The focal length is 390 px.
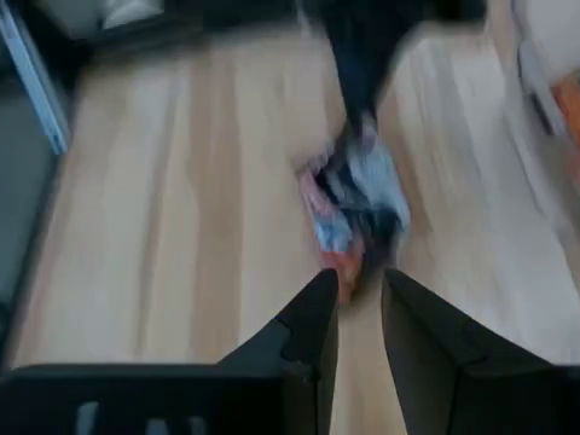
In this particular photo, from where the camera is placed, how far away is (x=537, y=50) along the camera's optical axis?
0.348 m

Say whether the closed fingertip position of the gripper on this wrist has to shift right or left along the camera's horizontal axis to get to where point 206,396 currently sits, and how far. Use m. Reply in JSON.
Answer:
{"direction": "left", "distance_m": 0.027}

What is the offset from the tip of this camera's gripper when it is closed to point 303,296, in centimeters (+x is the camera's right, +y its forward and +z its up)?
(-1.7, -2.3, 0.2)

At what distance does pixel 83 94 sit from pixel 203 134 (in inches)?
7.73

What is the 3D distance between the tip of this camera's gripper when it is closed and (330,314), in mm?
35

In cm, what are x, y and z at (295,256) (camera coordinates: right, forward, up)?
(0.6, 34.0, -3.4)

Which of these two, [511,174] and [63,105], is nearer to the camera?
[511,174]

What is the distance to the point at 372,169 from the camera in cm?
26.2

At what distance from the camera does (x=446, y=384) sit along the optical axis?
0.059 metres

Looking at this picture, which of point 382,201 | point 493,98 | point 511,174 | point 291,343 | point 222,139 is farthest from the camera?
point 222,139

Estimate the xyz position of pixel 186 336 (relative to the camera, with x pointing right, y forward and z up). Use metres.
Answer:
(-0.087, 0.341, -0.102)

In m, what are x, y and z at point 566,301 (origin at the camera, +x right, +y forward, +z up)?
(0.199, 0.263, -0.061)

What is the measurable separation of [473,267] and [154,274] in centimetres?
28.1

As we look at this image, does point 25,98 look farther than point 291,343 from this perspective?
Yes

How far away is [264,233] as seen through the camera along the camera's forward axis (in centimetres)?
35.8

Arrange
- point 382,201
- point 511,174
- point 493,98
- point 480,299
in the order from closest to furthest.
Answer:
point 382,201 → point 480,299 → point 511,174 → point 493,98

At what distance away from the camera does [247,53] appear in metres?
0.456

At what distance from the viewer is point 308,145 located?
38.2 cm

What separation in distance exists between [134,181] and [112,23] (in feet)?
0.791

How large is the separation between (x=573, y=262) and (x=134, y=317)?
0.366 meters

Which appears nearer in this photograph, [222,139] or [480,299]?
[480,299]

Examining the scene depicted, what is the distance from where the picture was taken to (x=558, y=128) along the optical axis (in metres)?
0.298

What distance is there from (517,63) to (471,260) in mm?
200

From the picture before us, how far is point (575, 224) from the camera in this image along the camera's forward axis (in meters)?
0.281

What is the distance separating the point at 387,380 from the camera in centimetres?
28.0

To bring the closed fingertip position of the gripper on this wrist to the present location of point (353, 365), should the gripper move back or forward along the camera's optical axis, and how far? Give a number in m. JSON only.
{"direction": "forward", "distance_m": 0.183}

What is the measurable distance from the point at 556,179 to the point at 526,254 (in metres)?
0.070
